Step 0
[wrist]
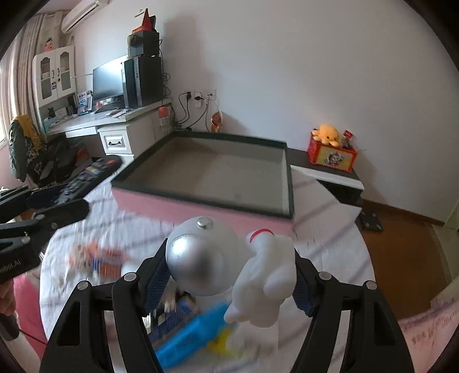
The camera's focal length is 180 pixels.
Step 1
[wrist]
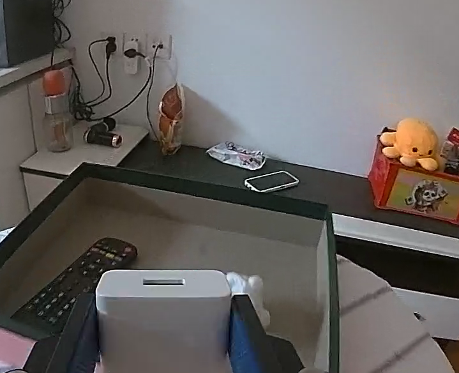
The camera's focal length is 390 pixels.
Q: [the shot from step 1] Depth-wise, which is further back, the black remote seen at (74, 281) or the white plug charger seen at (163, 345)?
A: the black remote
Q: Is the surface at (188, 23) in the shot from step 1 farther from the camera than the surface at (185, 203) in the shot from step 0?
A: yes
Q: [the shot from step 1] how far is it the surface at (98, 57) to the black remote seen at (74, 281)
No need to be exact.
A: around 1130 millimetres
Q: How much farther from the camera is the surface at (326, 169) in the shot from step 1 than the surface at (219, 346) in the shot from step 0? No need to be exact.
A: 1208 millimetres
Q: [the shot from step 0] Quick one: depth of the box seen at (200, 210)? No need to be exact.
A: around 217 millimetres
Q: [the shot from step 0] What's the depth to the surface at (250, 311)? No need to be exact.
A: around 70 millimetres
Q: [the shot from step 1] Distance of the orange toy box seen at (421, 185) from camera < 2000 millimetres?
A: yes
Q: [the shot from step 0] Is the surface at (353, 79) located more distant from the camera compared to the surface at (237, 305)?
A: yes
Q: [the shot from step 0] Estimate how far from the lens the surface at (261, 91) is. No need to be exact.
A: around 1033 millimetres
